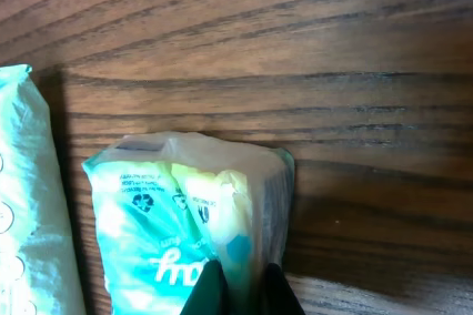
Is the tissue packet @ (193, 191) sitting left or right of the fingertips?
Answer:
left
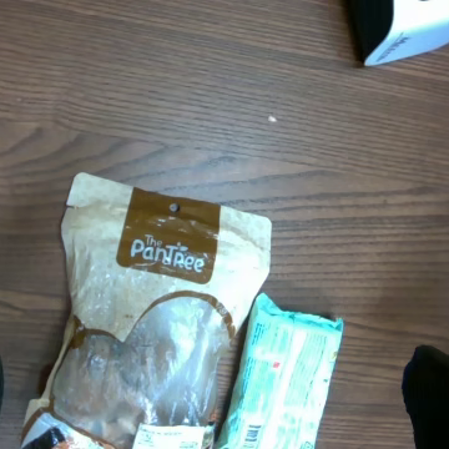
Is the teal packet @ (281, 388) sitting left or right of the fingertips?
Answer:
right
